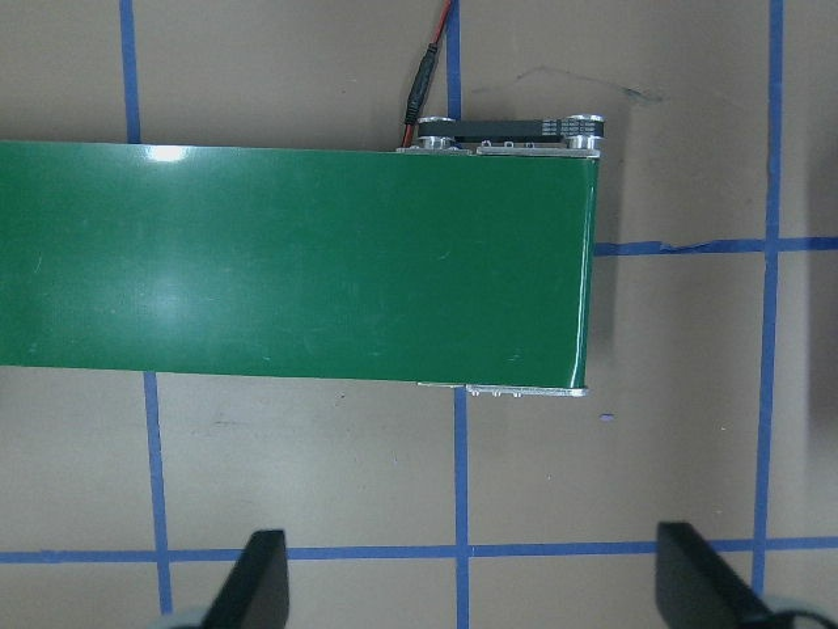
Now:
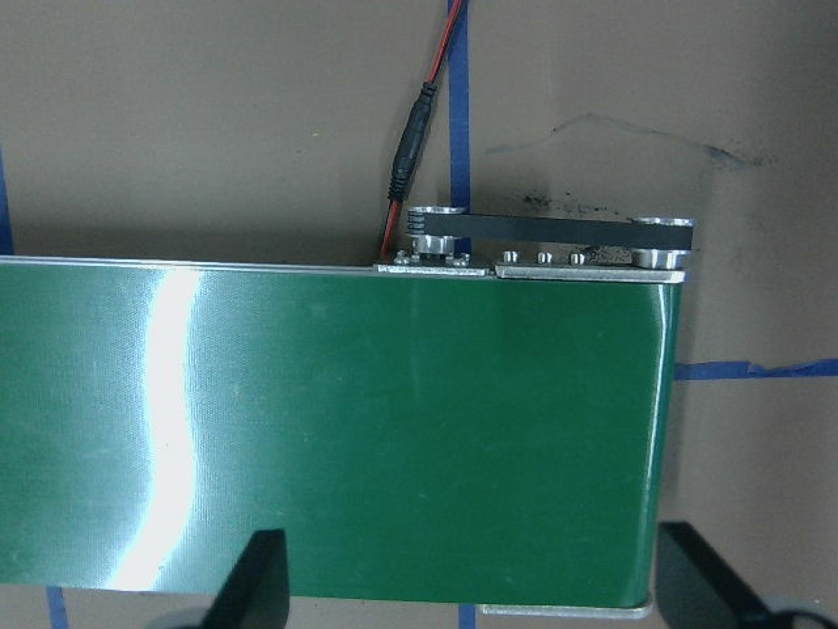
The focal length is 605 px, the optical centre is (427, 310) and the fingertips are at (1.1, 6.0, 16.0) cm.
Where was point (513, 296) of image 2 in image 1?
[486, 167]
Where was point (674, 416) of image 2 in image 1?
[609, 282]
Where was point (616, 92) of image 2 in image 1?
[559, 51]
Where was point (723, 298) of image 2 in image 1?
[641, 196]
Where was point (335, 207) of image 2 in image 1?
[368, 127]
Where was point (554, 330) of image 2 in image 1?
[514, 190]
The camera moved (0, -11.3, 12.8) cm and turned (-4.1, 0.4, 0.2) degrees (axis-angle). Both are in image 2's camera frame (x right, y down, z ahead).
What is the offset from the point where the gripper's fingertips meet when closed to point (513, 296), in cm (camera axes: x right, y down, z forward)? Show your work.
Same point in image 1: (486, 167)
Lens distortion: small
Without the rotation = (486, 167) rotated by (4.1, -0.4, -0.2) degrees = (482, 120)
Disparity in y = 120 - 296 = -176 px
Pixels from centre = 120 - 310 = -190 px
Depth = (focal length * move down - pixels from centre * move ahead) / disparity = (605 * (-11.3) - (-190) * 12.8) / (-176) = (-6836.5 - (-2432)) / (-176) = -4404.5 / (-176) = 25.0 cm
Right of the camera = (x - centre x) * depth / focal length = (513 - 427) * 25.0 / 605 = 3.6 cm
Down from the camera = (y - centre y) * depth / focal length = (296 - 310) * 25.0 / 605 = -0.6 cm
From the fingertips = (right, down, depth) - fingertips = (3.6, -0.6, 25.0) - (1.1, 6.0, 16.0) = (2.5, -6.6, 9.0) cm
If I closed now, would that point be between the fingertips? no
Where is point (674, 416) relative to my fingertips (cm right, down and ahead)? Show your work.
Same point in image 1: (609, 282)
Lens distortion: small
Without the rotation = (609, 282) rotated by (4.1, -0.4, -0.2) degrees = (605, 238)
Disparity in y = 238 - 416 = -178 px
Pixels from centre = 238 - 310 = -72 px
Depth = (focal length * move down - pixels from centre * move ahead) / disparity = (605 * (-11.3) - (-72) * 12.8) / (-178) = (-6836.5 - (-921.6)) / (-178) = -5914.9 / (-178) = 33.2 cm
Right of the camera = (x - centre x) * depth / focal length = (674 - 427) * 33.2 / 605 = 13.6 cm
Down from the camera = (y - centre y) * depth / focal length = (416 - 310) * 33.2 / 605 = 5.8 cm
From the fingertips = (right, down, depth) - fingertips = (13.6, 5.8, 33.2) - (1.1, 6.0, 16.0) = (12.5, -0.2, 17.2) cm
If I closed now, would that point be between the fingertips? no
